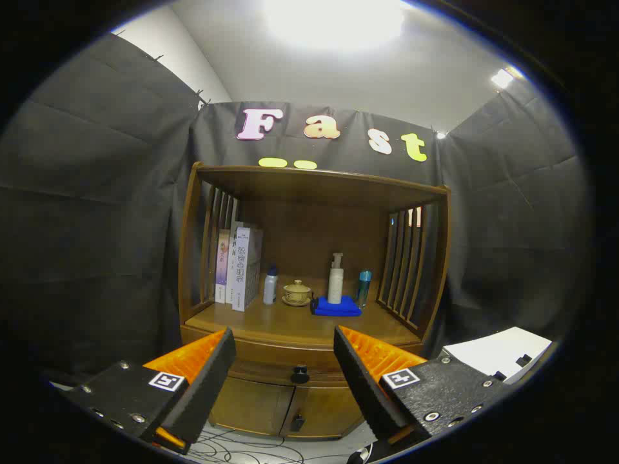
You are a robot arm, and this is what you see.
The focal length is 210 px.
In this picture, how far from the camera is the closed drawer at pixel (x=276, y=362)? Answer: Roughly 348 mm.
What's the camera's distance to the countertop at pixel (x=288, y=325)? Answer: 449 mm.
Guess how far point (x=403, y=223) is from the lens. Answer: Around 612 mm.
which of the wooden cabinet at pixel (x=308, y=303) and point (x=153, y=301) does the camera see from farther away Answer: Point (x=153, y=301) is further.
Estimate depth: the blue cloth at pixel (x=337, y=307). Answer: Depth: 559 mm.
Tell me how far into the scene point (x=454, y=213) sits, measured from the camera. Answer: Maybe 1137 mm.
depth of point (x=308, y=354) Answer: Roughly 351 mm from the viewpoint.
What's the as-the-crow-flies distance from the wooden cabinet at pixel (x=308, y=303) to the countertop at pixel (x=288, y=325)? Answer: Around 175 mm, point to point.
